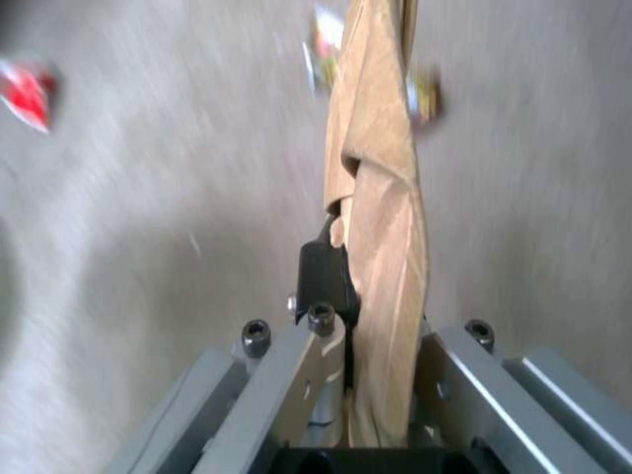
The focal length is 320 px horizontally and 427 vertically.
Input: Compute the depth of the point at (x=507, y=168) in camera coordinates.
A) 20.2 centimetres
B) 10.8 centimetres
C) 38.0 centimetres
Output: C) 38.0 centimetres
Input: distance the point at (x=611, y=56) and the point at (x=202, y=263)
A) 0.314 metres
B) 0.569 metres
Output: B) 0.569 metres
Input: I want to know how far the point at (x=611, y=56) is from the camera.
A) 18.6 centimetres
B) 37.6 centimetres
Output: B) 37.6 centimetres
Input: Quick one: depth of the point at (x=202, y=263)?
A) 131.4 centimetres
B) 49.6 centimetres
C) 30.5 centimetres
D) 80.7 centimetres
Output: B) 49.6 centimetres
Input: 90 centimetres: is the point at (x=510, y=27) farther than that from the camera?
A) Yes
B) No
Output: B) No
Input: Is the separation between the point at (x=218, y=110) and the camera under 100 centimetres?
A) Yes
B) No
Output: A) Yes
